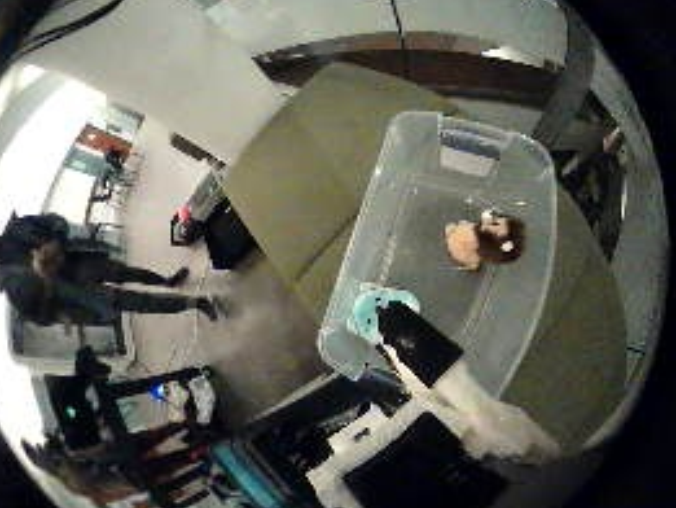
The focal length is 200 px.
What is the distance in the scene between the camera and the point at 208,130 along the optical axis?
2.456 feet

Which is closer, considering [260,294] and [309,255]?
[309,255]

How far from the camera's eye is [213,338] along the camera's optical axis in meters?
1.219

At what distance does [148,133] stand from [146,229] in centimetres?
377.5

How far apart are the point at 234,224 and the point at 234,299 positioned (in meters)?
0.516

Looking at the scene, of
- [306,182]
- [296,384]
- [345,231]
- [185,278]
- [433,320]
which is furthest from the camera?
[185,278]

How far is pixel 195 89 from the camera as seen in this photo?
531mm

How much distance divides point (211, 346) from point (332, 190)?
147.5cm

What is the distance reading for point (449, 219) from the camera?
41.9 centimetres

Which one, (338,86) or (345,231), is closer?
(345,231)

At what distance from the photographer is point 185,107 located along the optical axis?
0.571 m

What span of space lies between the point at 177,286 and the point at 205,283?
1.668 feet

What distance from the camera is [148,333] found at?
5.304ft

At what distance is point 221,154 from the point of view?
90.8 centimetres

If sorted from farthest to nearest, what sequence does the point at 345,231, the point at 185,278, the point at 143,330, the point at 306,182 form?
the point at 143,330 > the point at 185,278 > the point at 306,182 > the point at 345,231

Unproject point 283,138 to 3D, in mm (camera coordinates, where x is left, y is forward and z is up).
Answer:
(190, 634, 428)

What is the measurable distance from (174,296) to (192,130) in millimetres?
1081

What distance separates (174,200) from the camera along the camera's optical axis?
177.2cm

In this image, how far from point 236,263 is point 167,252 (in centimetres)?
122.0

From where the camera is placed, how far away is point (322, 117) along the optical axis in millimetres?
584

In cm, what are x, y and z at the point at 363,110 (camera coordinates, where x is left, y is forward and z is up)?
(-9.5, 53.3, 45.5)

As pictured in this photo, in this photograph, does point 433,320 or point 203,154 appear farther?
point 203,154

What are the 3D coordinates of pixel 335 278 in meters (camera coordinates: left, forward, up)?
(0.006, 0.506, -0.064)
